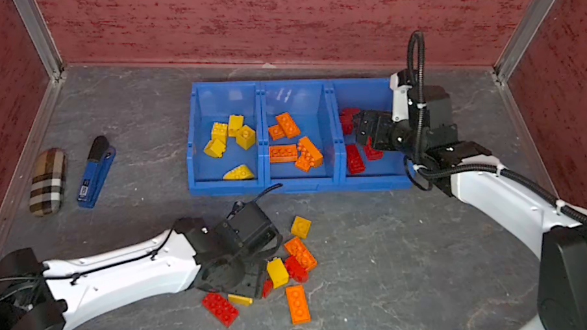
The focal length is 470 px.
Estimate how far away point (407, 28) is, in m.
1.162
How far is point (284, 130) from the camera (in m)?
1.088
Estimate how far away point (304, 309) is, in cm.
85.0
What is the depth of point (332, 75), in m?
1.252
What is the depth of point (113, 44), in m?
1.226
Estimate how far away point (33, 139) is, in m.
1.158
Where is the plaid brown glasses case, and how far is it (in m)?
(49, 169), 1.002 m
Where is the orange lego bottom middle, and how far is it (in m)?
(297, 299), 0.857 m
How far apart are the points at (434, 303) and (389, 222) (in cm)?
16.9
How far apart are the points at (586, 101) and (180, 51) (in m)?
0.938
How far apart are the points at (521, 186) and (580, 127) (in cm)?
55.1
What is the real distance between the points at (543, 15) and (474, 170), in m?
0.684
